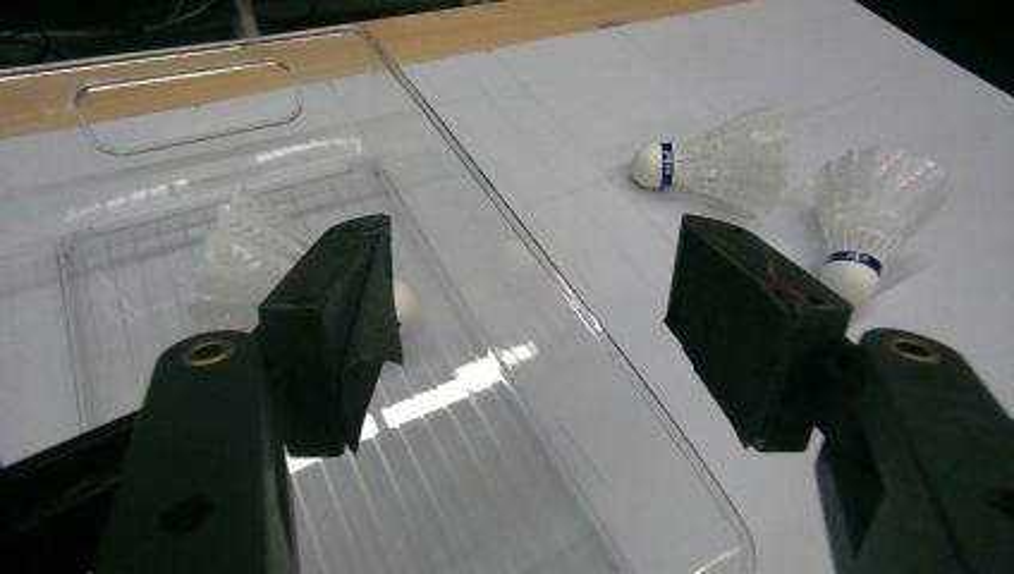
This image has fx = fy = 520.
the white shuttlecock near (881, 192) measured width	5 cm
